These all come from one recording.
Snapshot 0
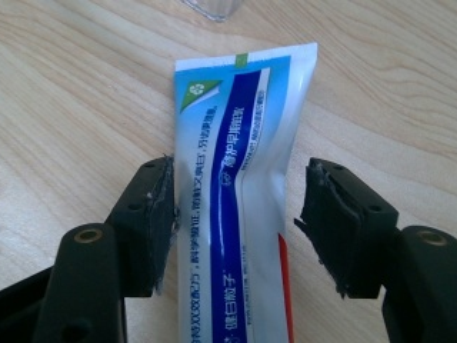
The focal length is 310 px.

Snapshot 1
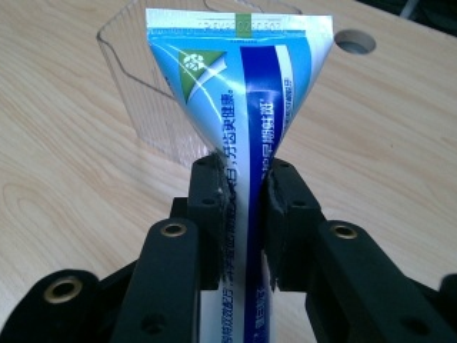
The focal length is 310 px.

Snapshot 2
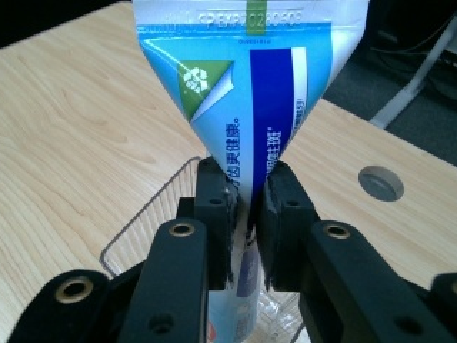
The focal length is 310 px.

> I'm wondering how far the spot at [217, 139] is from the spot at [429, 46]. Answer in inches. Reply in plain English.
Close to 73.8 inches.
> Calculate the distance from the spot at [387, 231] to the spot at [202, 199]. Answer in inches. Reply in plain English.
It's about 11.6 inches.
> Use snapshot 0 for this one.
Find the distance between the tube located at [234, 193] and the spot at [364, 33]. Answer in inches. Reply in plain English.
The distance is about 4.5 inches.
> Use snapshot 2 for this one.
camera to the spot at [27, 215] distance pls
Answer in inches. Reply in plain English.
I'd say 11.6 inches.
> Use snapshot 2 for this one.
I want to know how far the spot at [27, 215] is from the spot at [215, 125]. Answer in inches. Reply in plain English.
It's about 11.5 inches.
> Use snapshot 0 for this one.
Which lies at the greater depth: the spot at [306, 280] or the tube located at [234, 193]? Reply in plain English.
That's the spot at [306, 280].
